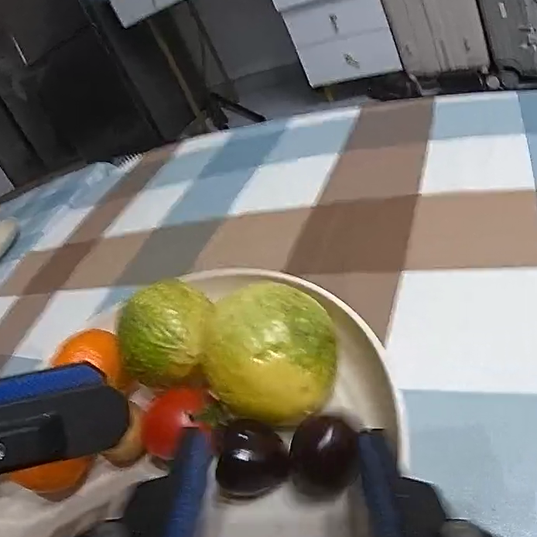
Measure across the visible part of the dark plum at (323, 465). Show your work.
True span ≈ 2.5 cm
Endpoints: (322, 496), (325, 413)
Apparent span = √((325 − 322)² + (496 − 413)²) = 83 px
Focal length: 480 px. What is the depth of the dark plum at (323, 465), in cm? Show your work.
Distance = focal length × true span ÷ apparent span = 480 × 2.5 ÷ 83 = 14.5 cm
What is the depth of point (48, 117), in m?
1.936
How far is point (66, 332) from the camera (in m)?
0.286
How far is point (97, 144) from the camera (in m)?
1.960
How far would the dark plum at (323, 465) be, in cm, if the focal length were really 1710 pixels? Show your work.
Distance = focal length × true span ÷ apparent span = 1710 × 2.5 ÷ 83 = 51.5 cm
